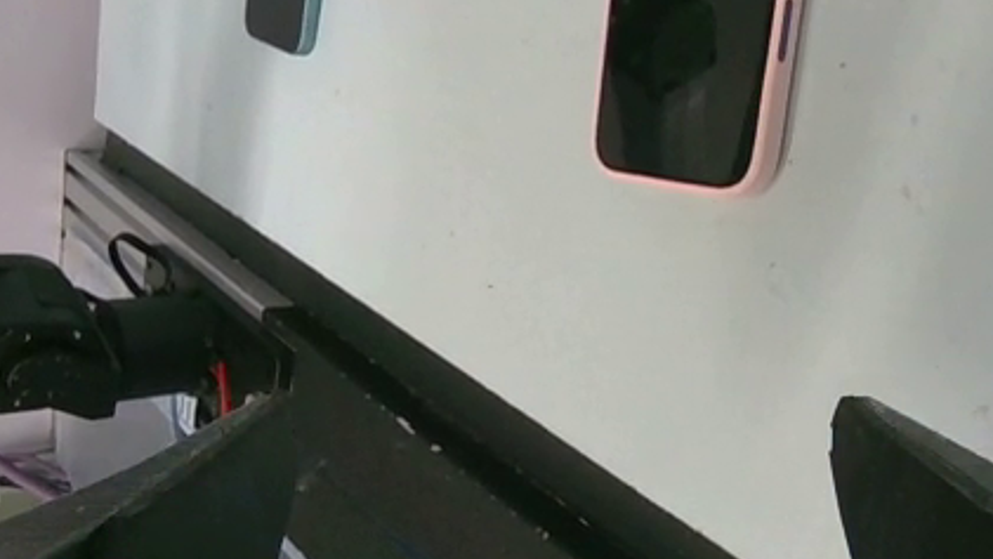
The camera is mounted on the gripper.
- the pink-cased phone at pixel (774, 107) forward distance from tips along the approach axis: 14 centimetres
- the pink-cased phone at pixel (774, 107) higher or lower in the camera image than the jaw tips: higher
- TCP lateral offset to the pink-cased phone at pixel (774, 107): right 6 centimetres
